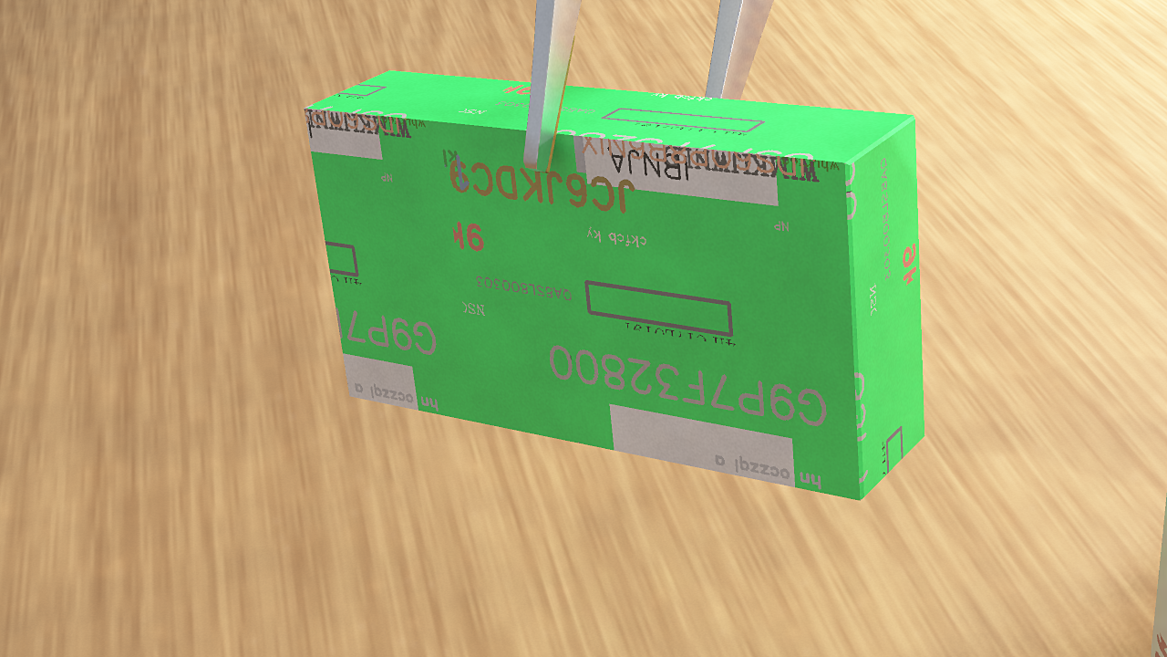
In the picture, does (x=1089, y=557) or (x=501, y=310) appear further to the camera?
(x=1089, y=557)

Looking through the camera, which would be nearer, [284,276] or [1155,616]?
[1155,616]

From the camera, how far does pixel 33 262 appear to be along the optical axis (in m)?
1.026

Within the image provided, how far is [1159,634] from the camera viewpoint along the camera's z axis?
20.84 inches

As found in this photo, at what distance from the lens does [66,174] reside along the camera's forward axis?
3.689 ft

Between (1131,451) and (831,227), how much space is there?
386mm

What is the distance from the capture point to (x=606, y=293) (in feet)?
1.666

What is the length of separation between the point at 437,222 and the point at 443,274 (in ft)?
0.051

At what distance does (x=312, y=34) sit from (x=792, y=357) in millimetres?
880

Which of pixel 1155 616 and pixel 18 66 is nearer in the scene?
pixel 1155 616

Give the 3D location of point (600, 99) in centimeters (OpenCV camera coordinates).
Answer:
(0.5, -6.3, 52.3)

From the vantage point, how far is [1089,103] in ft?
3.658

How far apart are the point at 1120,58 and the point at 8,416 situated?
691 millimetres

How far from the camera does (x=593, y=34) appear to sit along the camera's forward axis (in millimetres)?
1268

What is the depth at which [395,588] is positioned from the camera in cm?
75.1

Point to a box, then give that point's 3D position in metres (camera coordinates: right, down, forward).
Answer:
(632, 272), at (0.013, -0.015, 0.500)

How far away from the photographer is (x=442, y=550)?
771mm

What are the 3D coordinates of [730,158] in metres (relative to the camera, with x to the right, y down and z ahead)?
(0.036, -0.042, 0.470)
